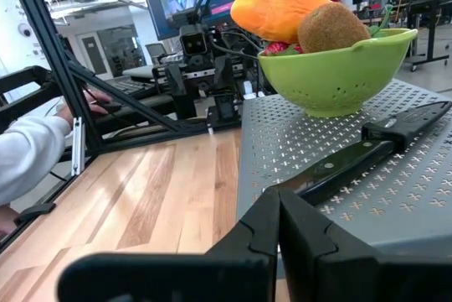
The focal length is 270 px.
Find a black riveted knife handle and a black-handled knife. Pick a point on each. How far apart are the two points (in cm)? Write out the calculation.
Black riveted knife handle: at (317, 183), depth ~ 15.6 cm
Black-handled knife: at (388, 134), depth ~ 19.5 cm
Gap in the image plane ~ 6.7 cm
Depth gap = 19.5 - 15.6 = 3.9 cm
Distance = sqrt(gap in the image plane**2 + depth gap**2) = sqrt(6.7**2 + 3.9**2) = 7.8 cm
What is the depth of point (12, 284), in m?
0.336
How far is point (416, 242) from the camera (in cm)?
12.4
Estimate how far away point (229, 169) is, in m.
0.513
